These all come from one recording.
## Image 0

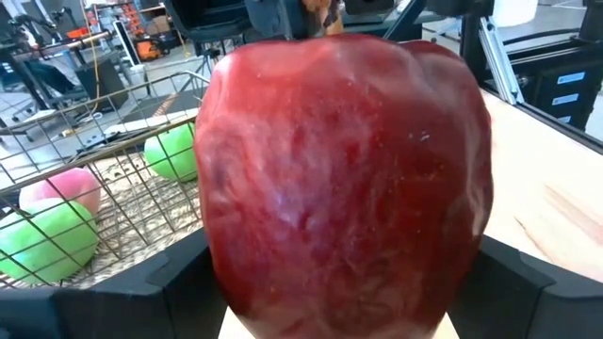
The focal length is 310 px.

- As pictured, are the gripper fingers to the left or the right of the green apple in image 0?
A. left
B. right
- B.
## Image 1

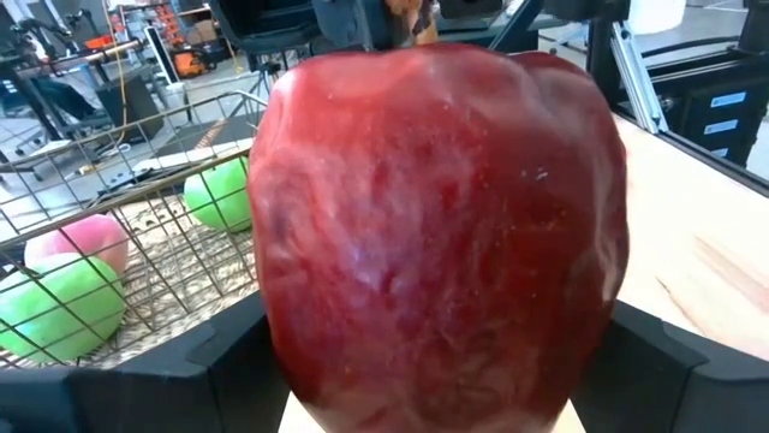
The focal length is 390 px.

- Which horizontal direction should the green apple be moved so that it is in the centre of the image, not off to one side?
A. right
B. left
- A.
